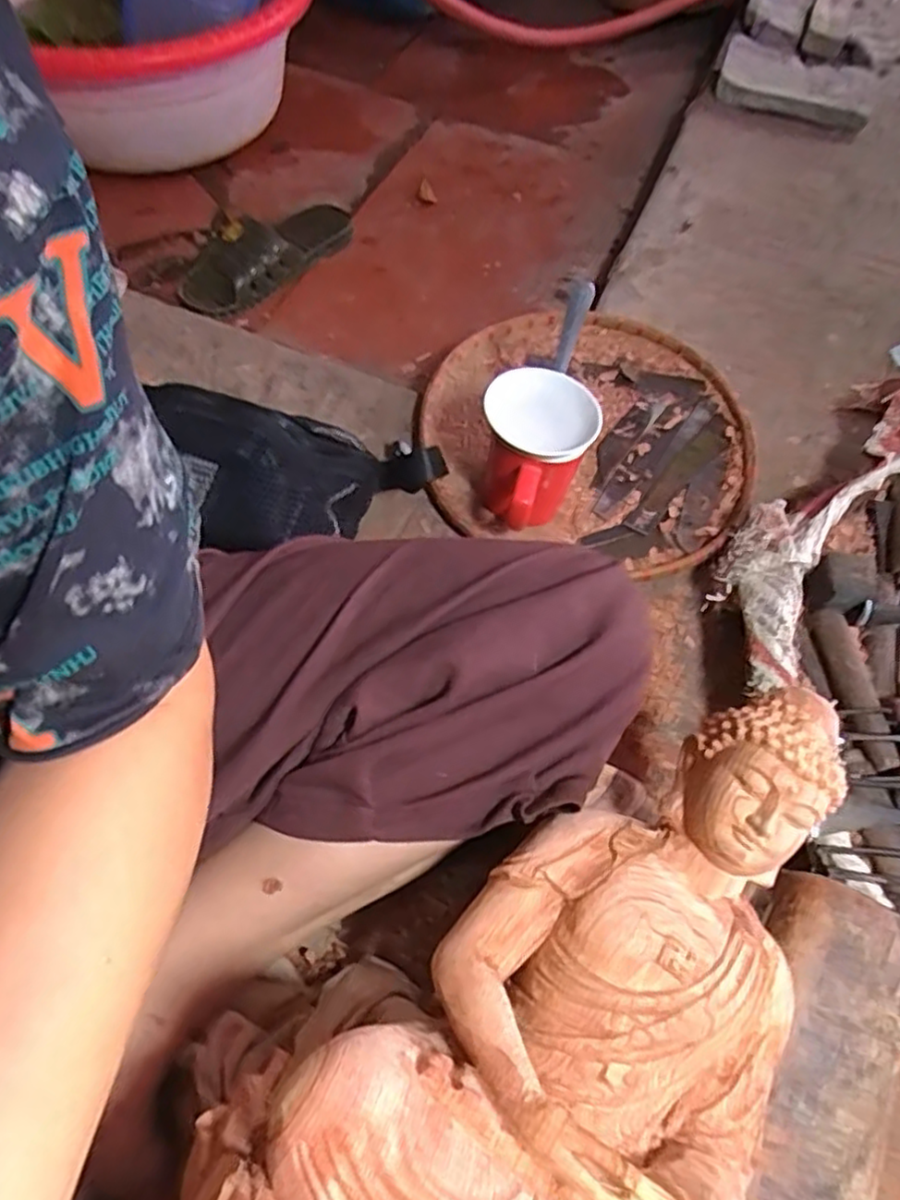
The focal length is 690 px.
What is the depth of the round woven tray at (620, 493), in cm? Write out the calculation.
Edge pixels: (415, 440), (754, 440)
True size ≈ 31.7 cm
Apparent size = 754 - 415 = 339 px
Depth = focal length · true size / apparent size = 690 · 31.7 / 339 = 64.5 cm
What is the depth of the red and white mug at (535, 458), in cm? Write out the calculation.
Edge pixels: (536, 366), (536, 527)
True size ≈ 13.0 cm
Apparent size = 527 - 366 = 161 px
Depth = focal length · true size / apparent size = 690 · 13.0 / 161 = 55.7 cm
